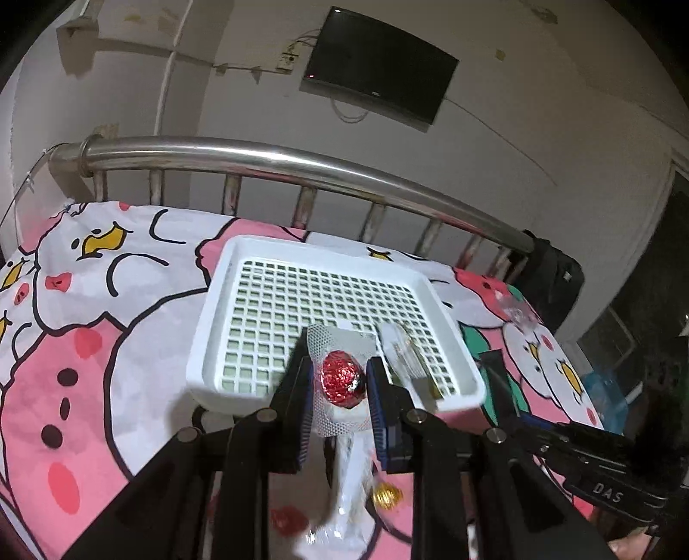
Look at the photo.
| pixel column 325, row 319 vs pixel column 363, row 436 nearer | pixel column 363, row 436 |
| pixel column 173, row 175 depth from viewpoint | 1005 millimetres |
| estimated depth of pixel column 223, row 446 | 67 millimetres |
